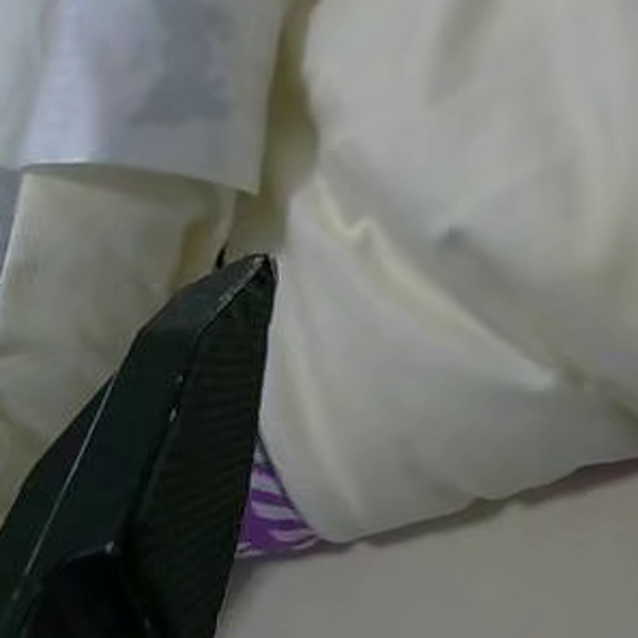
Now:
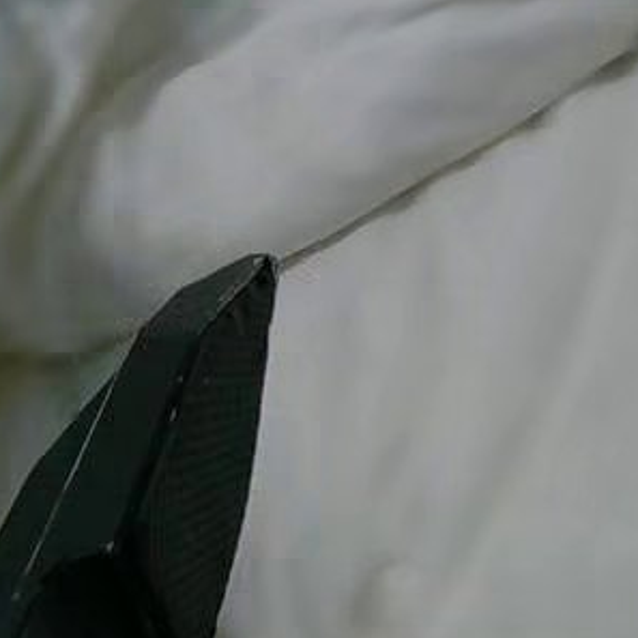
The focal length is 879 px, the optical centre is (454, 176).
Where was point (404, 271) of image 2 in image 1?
[293, 623]
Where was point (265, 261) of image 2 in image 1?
on the gripper
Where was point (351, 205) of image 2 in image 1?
hidden
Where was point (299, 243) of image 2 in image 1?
hidden
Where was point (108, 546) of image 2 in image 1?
on the gripper
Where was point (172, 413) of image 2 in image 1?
on the gripper
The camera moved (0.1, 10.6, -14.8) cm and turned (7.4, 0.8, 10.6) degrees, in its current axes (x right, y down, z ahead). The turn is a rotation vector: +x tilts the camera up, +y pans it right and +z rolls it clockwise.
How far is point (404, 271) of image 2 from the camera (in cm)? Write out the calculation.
In image 1: (293, 623)
Lens distortion: small
With the camera's turn undone = (293, 623) rotated by (-7.4, -0.8, -10.6) degrees = (370, 803)
Parallax in y = 803 - 271 = 532 px
Pixels from centre = 803 - 176 = 627 px
Depth = (focal length * move down - pixels from centre * move ahead) / parallax = (879 * 10.6 - 627 * (-14.8)) / 532 = (9317.4 - (-9279.6)) / 532 = 18597 / 532 = 35.0 cm
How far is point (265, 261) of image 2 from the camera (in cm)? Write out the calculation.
In image 1: it moves with the camera, so can't triangulate
Depth: about 11.0 cm
